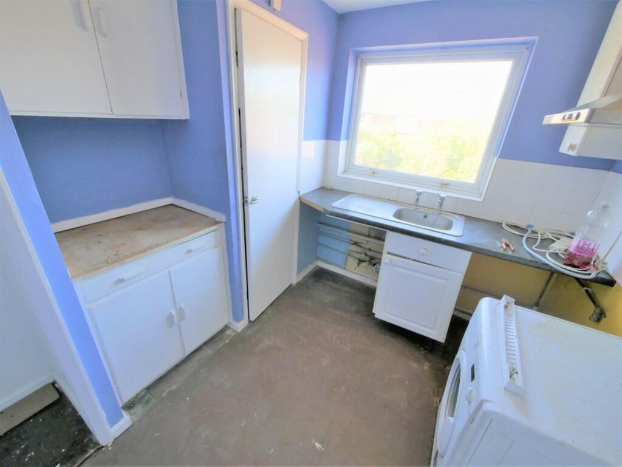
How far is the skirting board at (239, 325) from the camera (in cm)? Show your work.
Edge pixels: (227, 325), (248, 324)
Real size ≈ 16.1 cm
Size in the image = √((248 − 227)² + (325 − 324)²) = 21 px
Focal length ≈ 250 px
Depth = focal length × real size / size in the image = 250 × 16.1 / 21 = 191.7 cm
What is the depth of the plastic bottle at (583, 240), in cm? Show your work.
Edge pixels: (604, 203), (574, 267)
Real size ≈ 36.4 cm
Size in the image = √((604 − 574)² + (267 − 203)²) = 71 px
Depth = focal length × real size / size in the image = 250 × 36.4 / 71 = 128.2 cm
